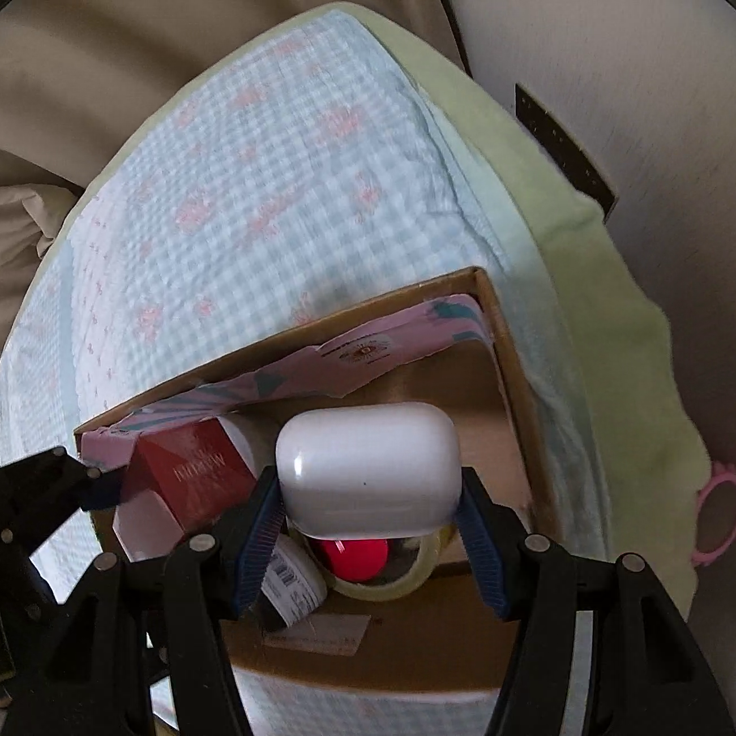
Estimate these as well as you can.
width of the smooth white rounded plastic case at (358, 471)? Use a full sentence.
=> The estimated width of the smooth white rounded plastic case at (358, 471) is 54 mm.
